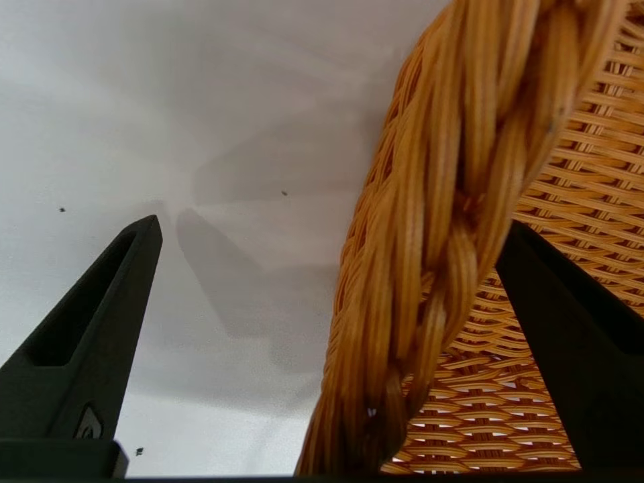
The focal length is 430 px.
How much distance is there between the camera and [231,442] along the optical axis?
0.20 m

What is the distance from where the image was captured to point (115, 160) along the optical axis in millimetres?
124

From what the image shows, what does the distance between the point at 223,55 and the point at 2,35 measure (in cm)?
5.4

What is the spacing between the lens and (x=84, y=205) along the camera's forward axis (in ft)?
0.42

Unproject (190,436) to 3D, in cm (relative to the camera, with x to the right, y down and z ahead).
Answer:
(-6.0, 9.0, 19.4)

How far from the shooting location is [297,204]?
144 millimetres

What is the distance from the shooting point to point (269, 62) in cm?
12.0

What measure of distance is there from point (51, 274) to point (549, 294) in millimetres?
145

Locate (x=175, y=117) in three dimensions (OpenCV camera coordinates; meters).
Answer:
(-0.042, -0.035, 0.122)

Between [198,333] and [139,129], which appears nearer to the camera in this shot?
[139,129]

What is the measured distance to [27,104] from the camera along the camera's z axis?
0.11 metres

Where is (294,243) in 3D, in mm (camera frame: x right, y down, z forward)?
(-10, 1, 152)

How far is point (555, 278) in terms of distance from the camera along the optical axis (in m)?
0.10

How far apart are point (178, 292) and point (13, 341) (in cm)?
6.2

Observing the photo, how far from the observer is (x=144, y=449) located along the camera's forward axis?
0.19 meters

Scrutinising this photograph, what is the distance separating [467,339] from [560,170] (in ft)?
0.23

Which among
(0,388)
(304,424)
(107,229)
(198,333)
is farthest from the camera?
(304,424)

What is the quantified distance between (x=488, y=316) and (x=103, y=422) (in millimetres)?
138

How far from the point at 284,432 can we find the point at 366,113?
153 mm

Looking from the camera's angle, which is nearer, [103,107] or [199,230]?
[103,107]

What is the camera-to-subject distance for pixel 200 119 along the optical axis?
0.12 metres

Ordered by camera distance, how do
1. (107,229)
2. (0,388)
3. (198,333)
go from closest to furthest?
(0,388) < (107,229) < (198,333)
